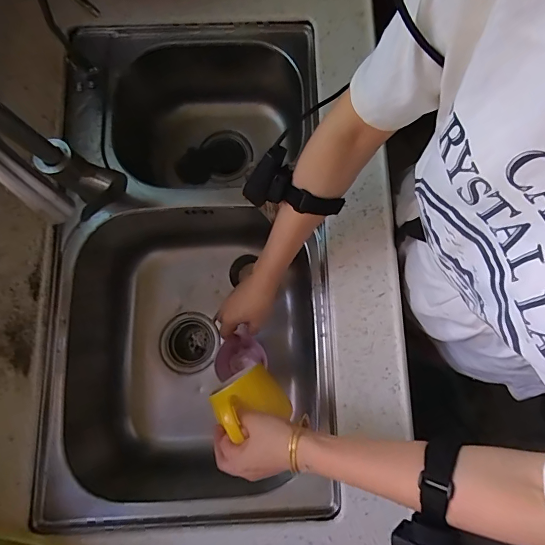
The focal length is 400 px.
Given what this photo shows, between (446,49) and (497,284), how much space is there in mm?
171

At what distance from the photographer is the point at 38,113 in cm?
58.0

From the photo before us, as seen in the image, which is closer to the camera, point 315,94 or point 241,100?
point 315,94

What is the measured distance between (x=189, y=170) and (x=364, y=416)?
55.2 centimetres

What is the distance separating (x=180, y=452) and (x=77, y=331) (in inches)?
10.00

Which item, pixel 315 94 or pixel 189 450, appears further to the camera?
pixel 189 450

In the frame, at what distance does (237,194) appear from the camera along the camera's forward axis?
2.012 ft

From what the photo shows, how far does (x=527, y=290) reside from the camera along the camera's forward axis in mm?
254

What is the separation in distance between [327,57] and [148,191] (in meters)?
0.348

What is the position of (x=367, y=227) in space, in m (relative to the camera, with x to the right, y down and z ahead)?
(0.139, -0.066, 0.574)

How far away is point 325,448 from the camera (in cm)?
40.8

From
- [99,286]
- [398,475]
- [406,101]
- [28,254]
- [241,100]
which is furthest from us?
[241,100]

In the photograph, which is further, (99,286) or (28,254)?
(99,286)

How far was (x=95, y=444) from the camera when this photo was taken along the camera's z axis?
63.5cm

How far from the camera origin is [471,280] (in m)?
0.334

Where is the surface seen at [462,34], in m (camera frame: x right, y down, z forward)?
(0.124, -0.155, 0.246)

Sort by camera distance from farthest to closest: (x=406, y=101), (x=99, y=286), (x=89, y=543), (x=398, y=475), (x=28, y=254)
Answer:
1. (x=99, y=286)
2. (x=28, y=254)
3. (x=89, y=543)
4. (x=398, y=475)
5. (x=406, y=101)

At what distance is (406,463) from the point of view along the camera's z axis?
361 mm

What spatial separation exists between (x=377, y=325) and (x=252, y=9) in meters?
0.532

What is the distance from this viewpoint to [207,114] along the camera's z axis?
0.765 metres

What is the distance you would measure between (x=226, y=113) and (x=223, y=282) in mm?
326

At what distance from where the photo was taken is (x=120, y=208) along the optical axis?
0.609 meters

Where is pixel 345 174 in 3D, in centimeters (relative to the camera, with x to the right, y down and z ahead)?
(8.1, -10.7, 42.7)
